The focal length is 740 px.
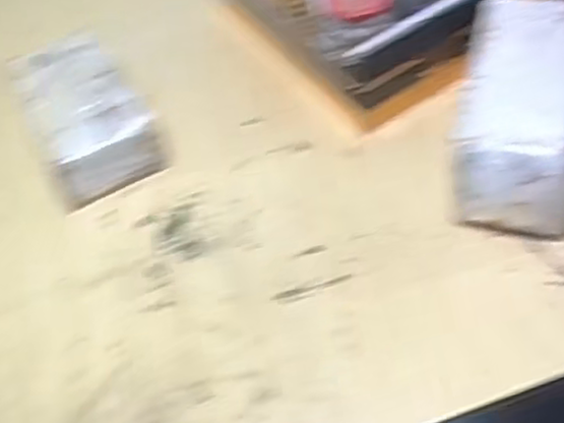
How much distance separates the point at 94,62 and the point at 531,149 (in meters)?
0.483

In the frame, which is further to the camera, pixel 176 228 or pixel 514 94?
pixel 176 228

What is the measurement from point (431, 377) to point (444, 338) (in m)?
0.034

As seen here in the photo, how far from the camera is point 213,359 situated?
0.626 meters

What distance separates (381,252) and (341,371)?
12.2 centimetres

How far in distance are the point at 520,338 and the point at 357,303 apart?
0.137 metres

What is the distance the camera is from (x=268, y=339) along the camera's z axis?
2.053 feet

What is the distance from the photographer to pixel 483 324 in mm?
581

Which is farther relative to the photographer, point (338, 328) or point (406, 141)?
point (406, 141)

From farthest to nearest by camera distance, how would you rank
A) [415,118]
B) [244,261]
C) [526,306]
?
[415,118], [244,261], [526,306]

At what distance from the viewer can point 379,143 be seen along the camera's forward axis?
0.754m

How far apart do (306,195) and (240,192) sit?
67 mm

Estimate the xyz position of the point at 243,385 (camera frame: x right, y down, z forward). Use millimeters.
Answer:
(-30, 138, 607)

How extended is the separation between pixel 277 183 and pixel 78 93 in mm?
231

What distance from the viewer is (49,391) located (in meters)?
0.627

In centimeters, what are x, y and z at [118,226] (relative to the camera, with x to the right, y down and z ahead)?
(-15.6, 1.3, 73.6)

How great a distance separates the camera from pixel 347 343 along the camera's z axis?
1.988ft

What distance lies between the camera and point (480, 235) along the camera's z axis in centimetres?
66.1

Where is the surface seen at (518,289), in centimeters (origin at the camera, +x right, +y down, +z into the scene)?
(19.5, 6.4, 60.1)

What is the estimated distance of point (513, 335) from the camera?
1.873 ft

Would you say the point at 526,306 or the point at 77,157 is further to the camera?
the point at 77,157

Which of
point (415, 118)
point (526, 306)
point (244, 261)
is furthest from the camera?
point (415, 118)

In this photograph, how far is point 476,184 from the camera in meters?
0.621
